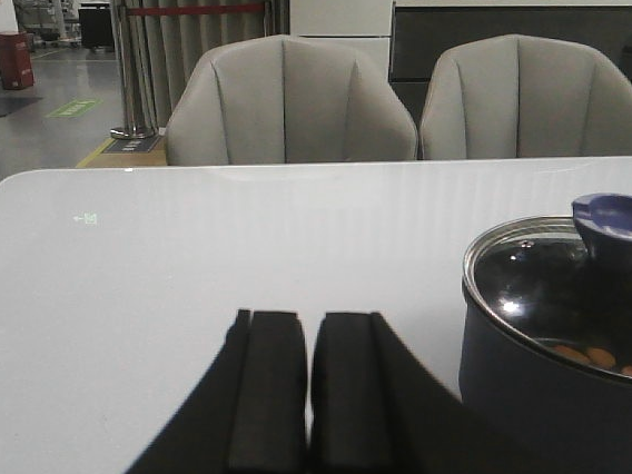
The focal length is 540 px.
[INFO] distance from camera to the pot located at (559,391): 28.2 cm
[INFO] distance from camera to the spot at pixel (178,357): 41.9 cm
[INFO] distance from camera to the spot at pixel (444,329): 45.0 cm
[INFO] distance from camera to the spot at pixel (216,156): 105.5 cm
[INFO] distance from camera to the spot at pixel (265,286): 51.7 cm
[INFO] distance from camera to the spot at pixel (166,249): 58.6 cm
